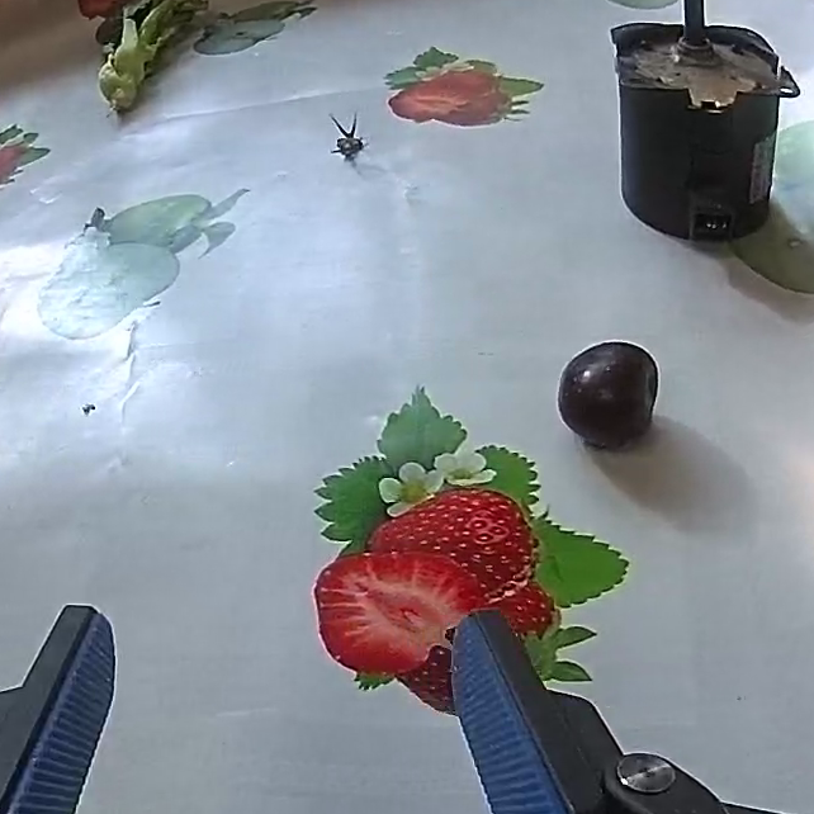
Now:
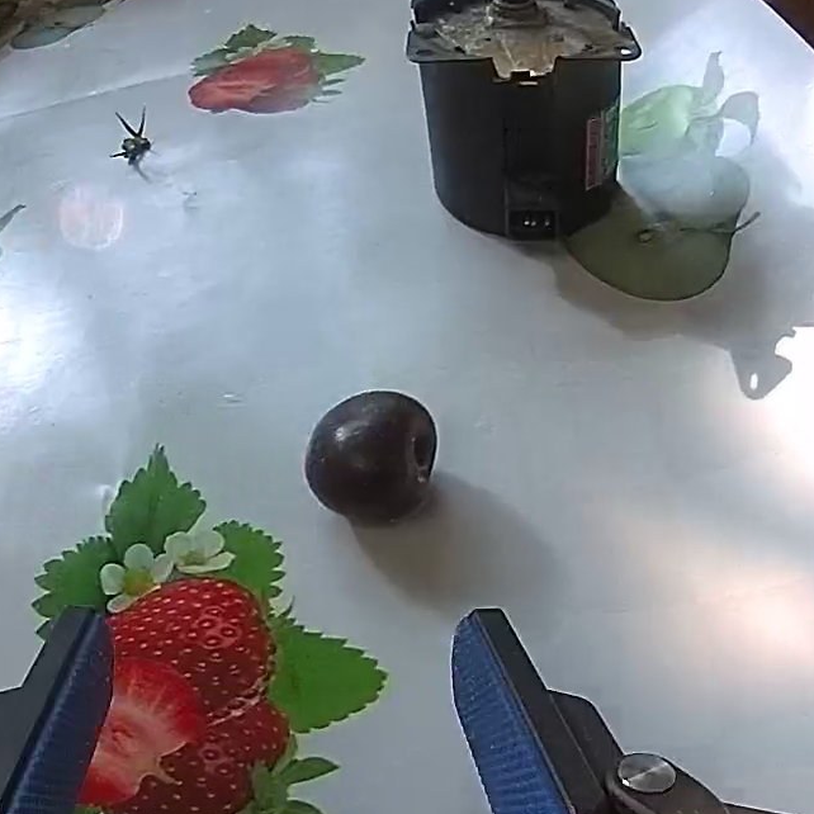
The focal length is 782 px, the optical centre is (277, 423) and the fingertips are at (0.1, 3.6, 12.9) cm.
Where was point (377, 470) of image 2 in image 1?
[621, 400]
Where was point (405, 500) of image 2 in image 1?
[638, 428]
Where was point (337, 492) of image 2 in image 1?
[585, 420]
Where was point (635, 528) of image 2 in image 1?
[806, 461]
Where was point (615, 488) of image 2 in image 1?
[789, 431]
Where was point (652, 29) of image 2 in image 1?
[790, 73]
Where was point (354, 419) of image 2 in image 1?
[597, 362]
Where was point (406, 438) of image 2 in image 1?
[642, 376]
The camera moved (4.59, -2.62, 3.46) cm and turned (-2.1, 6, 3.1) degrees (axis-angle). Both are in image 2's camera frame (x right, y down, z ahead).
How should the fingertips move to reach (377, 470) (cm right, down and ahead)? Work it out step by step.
Match in image 1: (621, 400)
Lens distortion: too large to triangulate
Depth by eye ≈ 15.4 cm
Right of the camera = (x - centre x) * depth / focal length = (377 - 277) * 15.4 / 782 = 2.0 cm
Down from the camera = (y - centre y) * depth / focal length = (470 - 423) * 15.4 / 782 = 0.9 cm
Offset = (right, down, depth) - fingertips = (2.0, 0.9, 15.4) - (0.1, 3.6, 12.9) = (1.9, -2.7, 2.5) cm
Between the fingers? no
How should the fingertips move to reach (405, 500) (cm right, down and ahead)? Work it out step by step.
Match in image 1: (638, 428)
Lens distortion: too large to triangulate
Depth by eye ≈ 15.6 cm
Right of the camera = (x - centre x) * depth / focal length = (405 - 277) * 15.6 / 782 = 2.6 cm
Down from the camera = (y - centre y) * depth / focal length = (500 - 423) * 15.6 / 782 = 1.5 cm
Offset = (right, down, depth) - fingertips = (2.6, 1.5, 15.6) - (0.1, 3.6, 12.9) = (2.5, -2.1, 2.7) cm
Between the fingers? no
